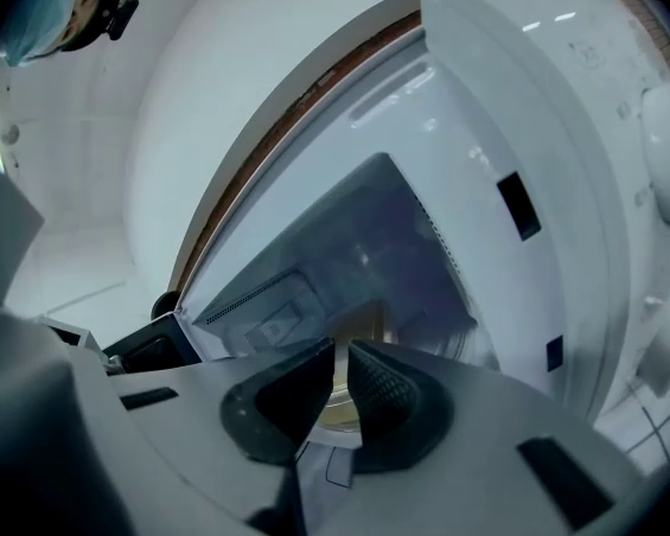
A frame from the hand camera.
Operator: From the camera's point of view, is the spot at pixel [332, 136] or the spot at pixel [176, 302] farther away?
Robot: The spot at pixel [176, 302]
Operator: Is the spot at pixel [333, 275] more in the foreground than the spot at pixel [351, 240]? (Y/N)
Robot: N
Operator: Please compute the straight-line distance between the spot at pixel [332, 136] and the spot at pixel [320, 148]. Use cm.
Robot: 0.7 centimeters
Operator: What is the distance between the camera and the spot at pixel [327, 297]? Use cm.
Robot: 42.5 centimeters
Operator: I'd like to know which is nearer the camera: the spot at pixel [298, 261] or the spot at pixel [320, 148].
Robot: The spot at pixel [320, 148]
